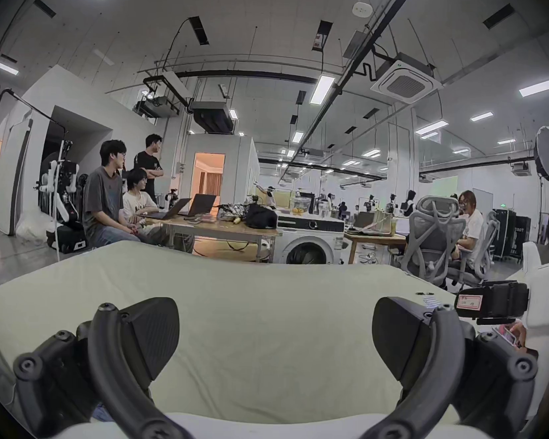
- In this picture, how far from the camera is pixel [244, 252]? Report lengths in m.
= 1.76
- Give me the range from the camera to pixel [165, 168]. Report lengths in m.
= 5.22
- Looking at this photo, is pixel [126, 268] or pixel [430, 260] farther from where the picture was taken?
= pixel [430, 260]
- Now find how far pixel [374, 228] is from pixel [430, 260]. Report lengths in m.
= 0.62
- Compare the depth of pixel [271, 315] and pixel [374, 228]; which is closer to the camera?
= pixel [271, 315]
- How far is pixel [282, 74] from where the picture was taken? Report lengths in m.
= 3.23
